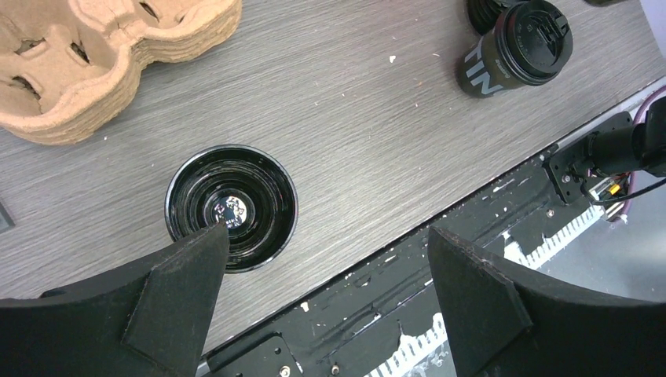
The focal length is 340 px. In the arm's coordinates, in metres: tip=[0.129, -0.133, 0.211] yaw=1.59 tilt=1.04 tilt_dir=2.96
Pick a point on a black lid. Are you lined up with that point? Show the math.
Black lid: at (539, 38)
Spot straight below the gripper: (283, 233)
Offset right in the image ~ 0.263 m
Offset up in the image ~ 0.200 m
Image right, in the arm's axes = (cos(yaw), sin(yaw)) = (cos(1.59), sin(1.59)) = (-0.019, 1.000)
Image up, in the arm's axes = (-sin(yaw), cos(yaw)) = (-1.000, -0.019)
Move = offset right * image right + offset up * image up = 0.263 * (-0.019, 1.000) + 0.200 * (-1.000, -0.019) = (-0.205, 0.259) m
Target = tip + move = (0.129, -0.133) + (-0.205, 0.259) = (-0.076, 0.126) m
Distance to move = sqrt((-0.205)**2 + 0.259**2) = 0.330 m
Lined up (within 0.02 m)? 0.330 >= 0.02, so no
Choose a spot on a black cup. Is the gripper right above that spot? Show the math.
Black cup: at (519, 56)
Spot straight below the gripper: (283, 233)
Offset right in the image ~ 0.235 m
Offset up in the image ~ 0.177 m
Image right, in the arm's axes = (cos(yaw), sin(yaw)) = (cos(1.59), sin(1.59)) = (-0.019, 1.000)
Image up, in the arm's axes = (-sin(yaw), cos(yaw)) = (-1.000, -0.019)
Move = offset right * image right + offset up * image up = 0.235 * (-0.019, 1.000) + 0.177 * (-1.000, -0.019) = (-0.181, 0.232) m
Target = tip + move = (0.129, -0.133) + (-0.181, 0.232) = (-0.052, 0.099) m
Distance to move = sqrt((-0.181)**2 + 0.232**2) = 0.294 m
Lined up (within 0.02 m)? 0.294 >= 0.02, so no
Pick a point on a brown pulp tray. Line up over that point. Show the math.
Brown pulp tray: at (79, 45)
Spot straight below the gripper: (283, 233)
Offset right in the image ~ -0.155 m
Offset up in the image ~ 0.147 m
Image right, in the arm's axes = (cos(yaw), sin(yaw)) = (cos(1.59), sin(1.59)) = (-0.019, 1.000)
Image up, in the arm's axes = (-sin(yaw), cos(yaw)) = (-1.000, -0.019)
Move = offset right * image right + offset up * image up = -0.155 * (-0.019, 1.000) + 0.147 * (-1.000, -0.019) = (-0.144, -0.158) m
Target = tip + move = (0.129, -0.133) + (-0.144, -0.158) = (-0.015, -0.291) m
Distance to move = sqrt((-0.144)**2 + (-0.158)**2) = 0.214 m
Lined up before the move (within 0.02 m)? 0.214 >= 0.02, so no
